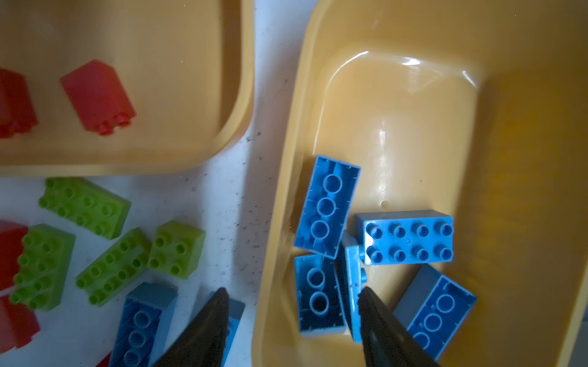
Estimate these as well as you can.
Is the blue brick seen at column 333, row 180 found to the left or right of the yellow tray seen at column 176, row 47 in this wrist-cam image? Return JSON.
Answer: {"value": "right"}
in the frame, does the green brick seen at column 82, row 203 sit left or right of the yellow tray seen at column 176, row 47? Return JSON.
Answer: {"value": "left"}
Does the blue brick seen at column 333, row 180 come in narrower than 7.3 cm? Return JSON.
Answer: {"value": true}
Which vertical direction in the frame gets the yellow tray seen at column 176, row 47 over to the blue brick seen at column 333, row 180? Return JSON.
Answer: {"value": "down"}
In the image, going from the green brick seen at column 82, row 203 to the yellow tray seen at column 176, row 47, is the direction up or down? Return JSON.
Answer: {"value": "up"}
